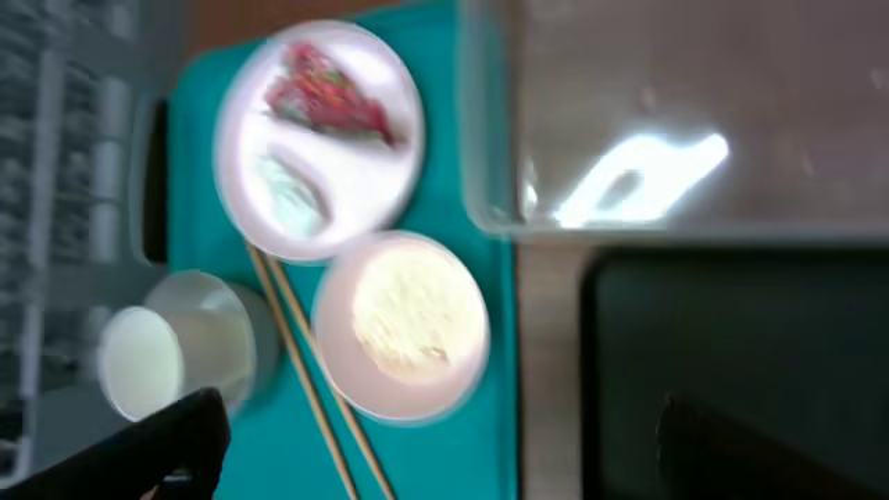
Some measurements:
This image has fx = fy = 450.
To find the white cup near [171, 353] in a copy of this photo flipped top-to-bottom, should you look on the left or right?
left

Which way should the camera pan to push the white cup further from the centre of the view, left or right?
right

